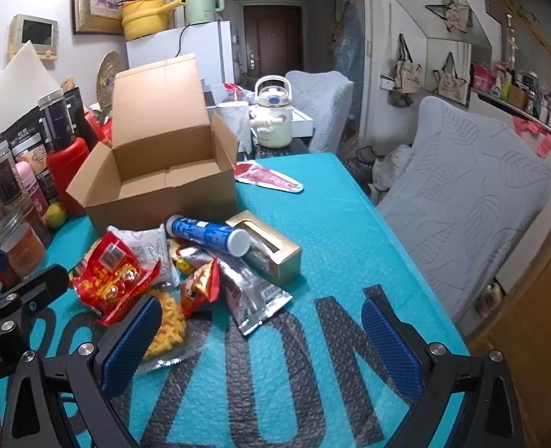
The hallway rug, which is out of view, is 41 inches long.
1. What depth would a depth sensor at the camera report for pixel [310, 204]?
39.8cm
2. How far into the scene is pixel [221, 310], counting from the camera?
24.8cm
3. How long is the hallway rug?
The hallway rug is 41 inches long.
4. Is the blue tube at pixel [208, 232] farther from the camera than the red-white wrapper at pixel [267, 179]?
no
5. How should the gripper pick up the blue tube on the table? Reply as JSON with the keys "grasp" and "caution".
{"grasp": "close the fingers across the middle of the tube, on opposite sides", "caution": "grip gently so it does not roll away or get crushed, and avoid catching the packets beside it"}
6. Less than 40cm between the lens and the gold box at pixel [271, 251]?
yes
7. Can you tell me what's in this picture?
A gripper reaches over a table with a turquoise cloth with big dark letters on it, where packaged snacks, a blue tube and an open cardboard box sit among household clutter.
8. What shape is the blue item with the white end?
A cylinder
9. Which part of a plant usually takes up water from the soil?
The roots
